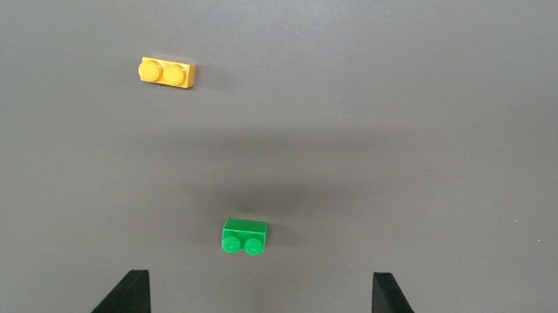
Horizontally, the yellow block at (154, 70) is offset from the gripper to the left.
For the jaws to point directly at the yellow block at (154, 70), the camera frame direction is up.
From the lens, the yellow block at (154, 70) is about 19.2 inches away.
